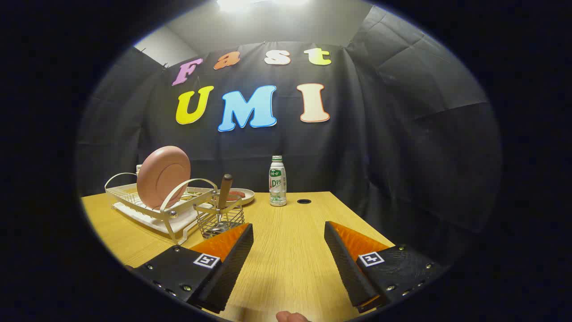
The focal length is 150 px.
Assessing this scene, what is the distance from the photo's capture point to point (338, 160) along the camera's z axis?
768 mm

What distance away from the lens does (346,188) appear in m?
0.775

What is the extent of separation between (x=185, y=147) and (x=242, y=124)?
1.403 ft

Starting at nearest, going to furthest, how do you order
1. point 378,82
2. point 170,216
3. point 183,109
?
point 170,216 → point 378,82 → point 183,109

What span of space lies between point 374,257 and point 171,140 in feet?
3.744

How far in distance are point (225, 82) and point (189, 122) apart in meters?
0.390

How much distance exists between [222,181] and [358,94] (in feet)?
3.106

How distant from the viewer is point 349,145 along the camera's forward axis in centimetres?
76.7

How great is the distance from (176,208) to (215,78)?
1.036 meters

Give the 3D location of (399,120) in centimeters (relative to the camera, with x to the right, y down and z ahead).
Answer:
(50.9, -24.7, 50.6)

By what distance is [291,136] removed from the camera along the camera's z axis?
2.485 feet

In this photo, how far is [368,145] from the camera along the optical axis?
760 mm

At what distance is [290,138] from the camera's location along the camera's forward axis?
757 millimetres

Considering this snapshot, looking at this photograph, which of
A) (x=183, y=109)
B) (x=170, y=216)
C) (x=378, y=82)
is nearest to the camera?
(x=170, y=216)

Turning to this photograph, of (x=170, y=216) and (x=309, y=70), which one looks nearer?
(x=170, y=216)

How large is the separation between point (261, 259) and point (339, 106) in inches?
34.58

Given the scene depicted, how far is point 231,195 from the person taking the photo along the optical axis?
54.6 cm

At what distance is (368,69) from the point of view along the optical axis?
2.053ft

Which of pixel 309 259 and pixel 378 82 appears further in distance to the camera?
pixel 378 82

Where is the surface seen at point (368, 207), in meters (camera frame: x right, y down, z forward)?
(0.461, 0.270, 0.740)

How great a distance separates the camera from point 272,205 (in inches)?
20.25

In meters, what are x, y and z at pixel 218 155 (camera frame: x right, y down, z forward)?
(-0.407, -0.073, 0.766)

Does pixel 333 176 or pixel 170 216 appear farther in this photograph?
pixel 333 176
